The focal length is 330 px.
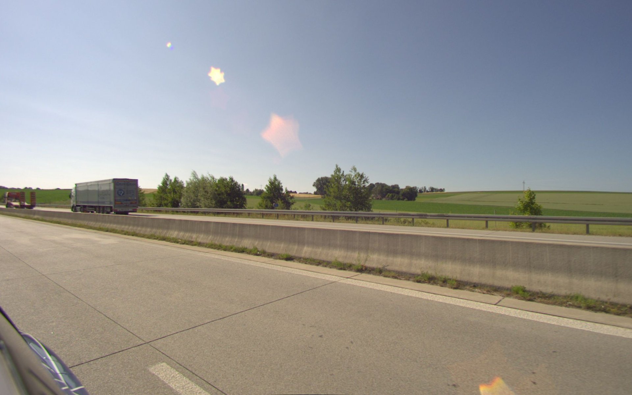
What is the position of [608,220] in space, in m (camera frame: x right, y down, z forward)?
(12.51, 0.98, 13.83)

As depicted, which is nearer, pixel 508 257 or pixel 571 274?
pixel 571 274

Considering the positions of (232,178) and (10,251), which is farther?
(232,178)

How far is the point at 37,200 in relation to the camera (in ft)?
224

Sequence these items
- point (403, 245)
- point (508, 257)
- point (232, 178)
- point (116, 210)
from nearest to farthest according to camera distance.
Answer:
point (508, 257)
point (403, 245)
point (116, 210)
point (232, 178)

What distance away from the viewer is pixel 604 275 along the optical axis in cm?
454

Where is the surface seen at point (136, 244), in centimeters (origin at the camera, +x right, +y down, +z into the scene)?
(-625, 165, 1174)

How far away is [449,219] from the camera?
18069 millimetres

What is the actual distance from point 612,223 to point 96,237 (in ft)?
72.3

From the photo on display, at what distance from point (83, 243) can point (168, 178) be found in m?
43.2

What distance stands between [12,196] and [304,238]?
96941mm

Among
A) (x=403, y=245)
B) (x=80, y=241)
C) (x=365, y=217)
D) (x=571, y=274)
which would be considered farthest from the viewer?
(x=365, y=217)

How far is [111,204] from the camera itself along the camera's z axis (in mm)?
35939

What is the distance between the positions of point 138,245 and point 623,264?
1247 cm

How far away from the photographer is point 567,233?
1453cm

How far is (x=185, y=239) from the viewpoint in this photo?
11.7m

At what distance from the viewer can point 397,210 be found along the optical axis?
74.9 feet

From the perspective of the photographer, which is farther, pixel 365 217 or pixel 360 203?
pixel 360 203

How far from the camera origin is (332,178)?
95.7 feet

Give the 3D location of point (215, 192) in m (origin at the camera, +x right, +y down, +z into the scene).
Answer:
(-12.21, -0.47, 41.85)

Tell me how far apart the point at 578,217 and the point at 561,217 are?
1.98 ft

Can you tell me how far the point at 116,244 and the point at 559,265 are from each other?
12.5 metres

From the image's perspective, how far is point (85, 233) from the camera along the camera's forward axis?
53.4 ft
